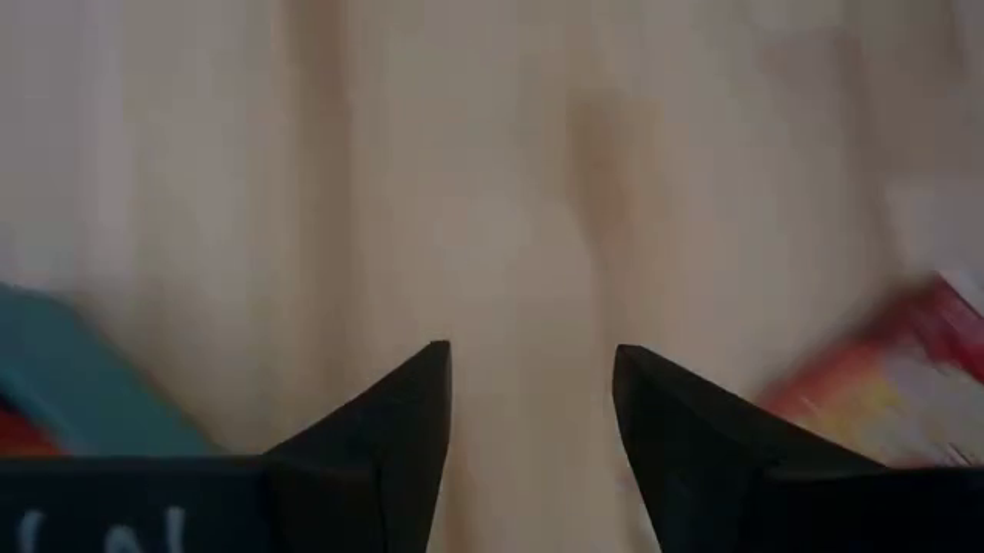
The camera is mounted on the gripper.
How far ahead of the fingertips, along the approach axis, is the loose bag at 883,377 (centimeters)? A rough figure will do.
9 cm

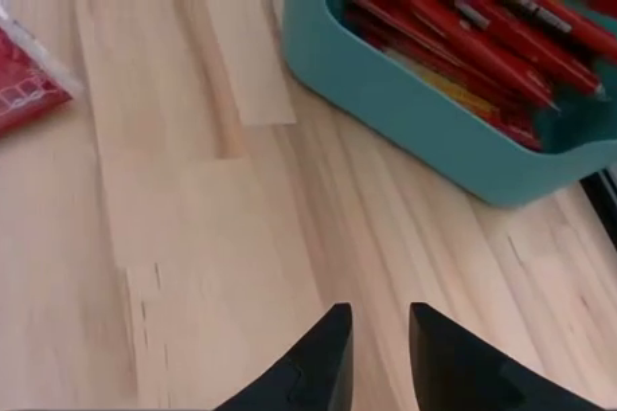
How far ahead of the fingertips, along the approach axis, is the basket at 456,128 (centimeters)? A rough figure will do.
20 cm

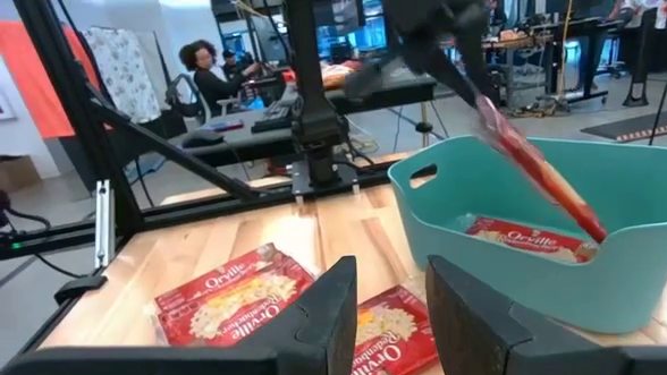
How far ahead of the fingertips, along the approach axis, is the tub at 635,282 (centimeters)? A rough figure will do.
14 cm

